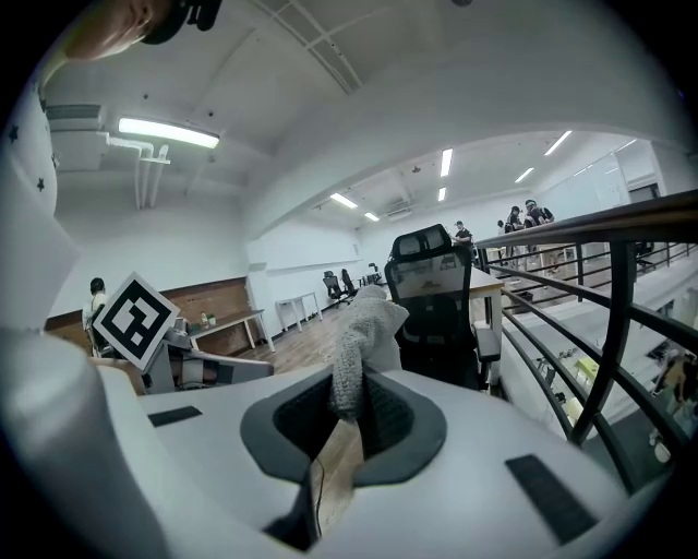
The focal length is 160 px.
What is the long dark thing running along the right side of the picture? It is a railing with dark bars and a handrail on top.
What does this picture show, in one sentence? It is a wide-angle view of a white-walled, office-like space, with a gripper in the foreground and a bunched piece of grey fabric just beyond it.
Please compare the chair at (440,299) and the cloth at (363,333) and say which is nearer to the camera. cloth
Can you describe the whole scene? The camera looks out over a pale surface into a bright room with white walls, ceiling lights, desks and chairs. Some people are in the background, and a railing on the right overlooks a lower level. A black-and-white square marker stands on the left.
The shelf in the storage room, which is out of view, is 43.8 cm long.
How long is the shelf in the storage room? The shelf in the storage room is 43.8 cm long.
